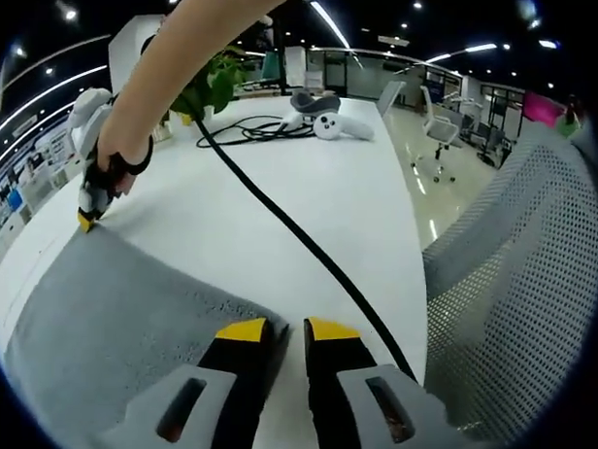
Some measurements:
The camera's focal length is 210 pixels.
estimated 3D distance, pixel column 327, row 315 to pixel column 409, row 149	352.2cm.
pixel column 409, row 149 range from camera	287.2cm.
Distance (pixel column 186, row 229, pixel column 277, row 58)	171.3cm.
